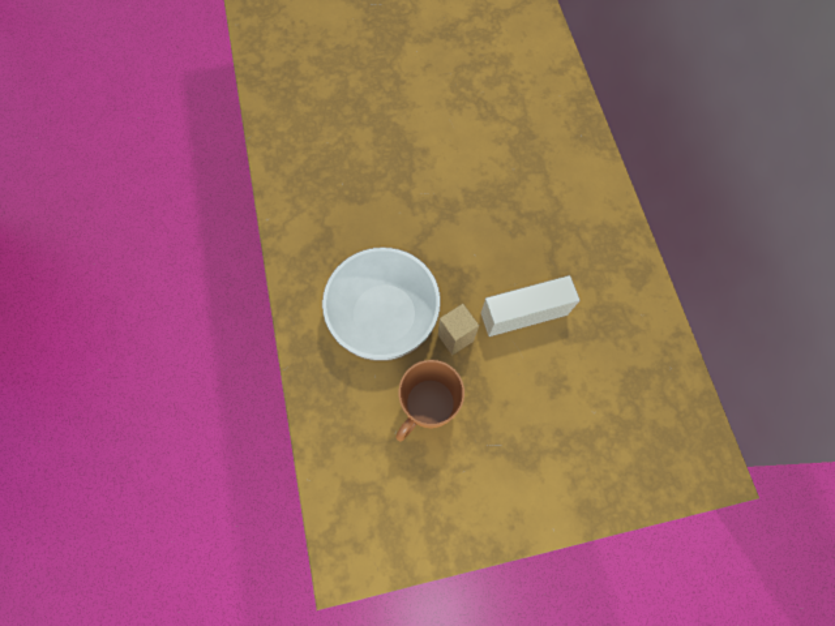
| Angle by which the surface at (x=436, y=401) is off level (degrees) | 0 deg |
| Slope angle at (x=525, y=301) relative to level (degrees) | 0 deg |
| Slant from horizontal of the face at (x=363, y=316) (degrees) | 0 deg |
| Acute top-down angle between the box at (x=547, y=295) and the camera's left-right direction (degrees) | 16 deg |
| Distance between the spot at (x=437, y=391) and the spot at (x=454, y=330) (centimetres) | 10.2 cm |
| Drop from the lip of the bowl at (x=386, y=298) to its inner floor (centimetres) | 5.4 cm |
